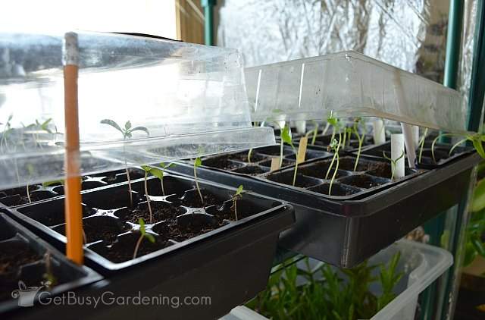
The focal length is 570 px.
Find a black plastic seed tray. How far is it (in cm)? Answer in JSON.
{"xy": [352, 212], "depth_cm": 67.9}
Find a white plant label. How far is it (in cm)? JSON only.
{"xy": [398, 154], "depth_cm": 82.6}
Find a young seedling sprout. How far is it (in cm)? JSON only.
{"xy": [125, 136], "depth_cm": 61.5}
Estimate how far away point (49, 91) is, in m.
0.607
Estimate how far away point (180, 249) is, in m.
0.553
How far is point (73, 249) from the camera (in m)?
0.527
